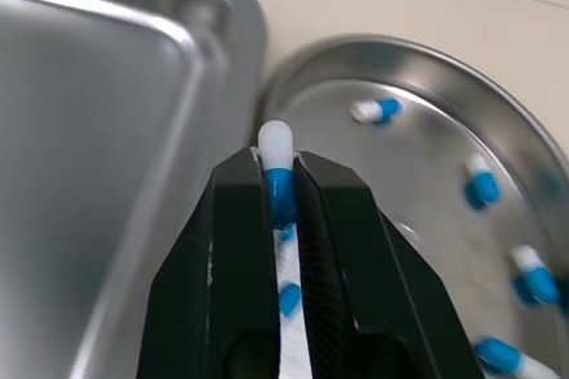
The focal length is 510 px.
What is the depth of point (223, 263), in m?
0.064
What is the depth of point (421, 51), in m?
0.206
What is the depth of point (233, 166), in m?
0.085
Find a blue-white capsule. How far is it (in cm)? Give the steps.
Location: (537, 281)
Edges: (513, 251), (548, 302)
Size in pixels = √((548 − 513)² + (302 − 251)²) = 62 px
Physical size ≈ 2.0 cm
Distance from the camera = focal length × physical size ÷ size in pixels = 510 × 2.0 ÷ 62 = 16.5 cm
